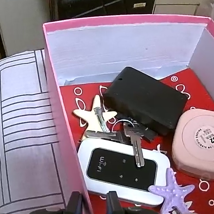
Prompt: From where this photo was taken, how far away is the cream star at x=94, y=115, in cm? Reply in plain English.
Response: From the lens, the cream star at x=94, y=115 is about 28.7 cm away.

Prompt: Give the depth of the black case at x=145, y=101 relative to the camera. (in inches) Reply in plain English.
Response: From where the picture was taken, the black case at x=145, y=101 is about 11.3 in away.

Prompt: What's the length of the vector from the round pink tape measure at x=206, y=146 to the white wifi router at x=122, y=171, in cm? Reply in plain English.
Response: Measured point to point, the round pink tape measure at x=206, y=146 and the white wifi router at x=122, y=171 are 9.2 cm apart.

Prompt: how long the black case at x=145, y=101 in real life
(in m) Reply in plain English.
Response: End to end, the black case at x=145, y=101 spans about 0.088 m.

